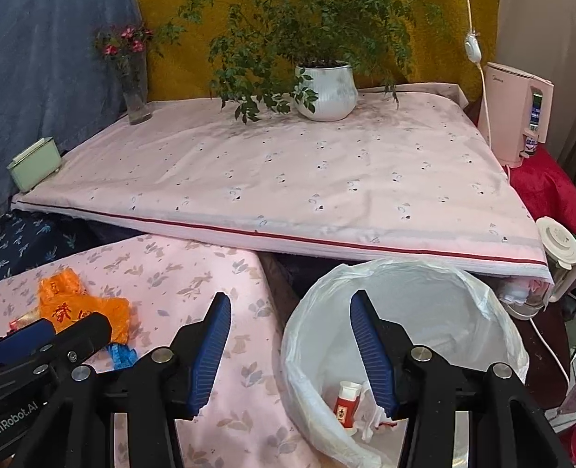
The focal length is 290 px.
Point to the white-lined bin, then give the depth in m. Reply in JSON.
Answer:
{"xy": [409, 288], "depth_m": 0.335}

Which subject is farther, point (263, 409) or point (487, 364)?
point (487, 364)

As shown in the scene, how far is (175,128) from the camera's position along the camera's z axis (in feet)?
2.553

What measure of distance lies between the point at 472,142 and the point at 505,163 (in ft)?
0.456

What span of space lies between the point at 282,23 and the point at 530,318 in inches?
34.07

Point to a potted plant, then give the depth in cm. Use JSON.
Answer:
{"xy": [326, 93], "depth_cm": 59.1}

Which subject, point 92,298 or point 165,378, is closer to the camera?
point 165,378

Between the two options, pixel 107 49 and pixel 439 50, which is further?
pixel 107 49

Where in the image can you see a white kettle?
[560, 255]

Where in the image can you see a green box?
(33, 169)

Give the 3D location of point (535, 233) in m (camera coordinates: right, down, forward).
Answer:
(0.347, 0.001, 0.292)

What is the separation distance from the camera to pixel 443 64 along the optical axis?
0.637 meters

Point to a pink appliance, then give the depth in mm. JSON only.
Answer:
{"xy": [516, 111], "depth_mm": 457}

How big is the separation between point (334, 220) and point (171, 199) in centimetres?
26.0

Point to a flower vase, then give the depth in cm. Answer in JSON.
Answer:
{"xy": [135, 97], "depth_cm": 90.4}

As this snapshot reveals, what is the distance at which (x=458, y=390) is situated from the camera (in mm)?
63

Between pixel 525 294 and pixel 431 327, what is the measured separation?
6.04 inches

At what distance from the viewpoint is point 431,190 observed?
0.403 metres

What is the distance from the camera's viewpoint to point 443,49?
0.598 m

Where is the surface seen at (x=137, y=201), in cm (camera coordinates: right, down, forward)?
(-26.2, -5.5, 45.1)

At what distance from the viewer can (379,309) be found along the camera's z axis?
361 mm

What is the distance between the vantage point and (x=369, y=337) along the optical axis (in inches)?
3.67

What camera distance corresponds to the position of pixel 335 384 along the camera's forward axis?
1.255 feet
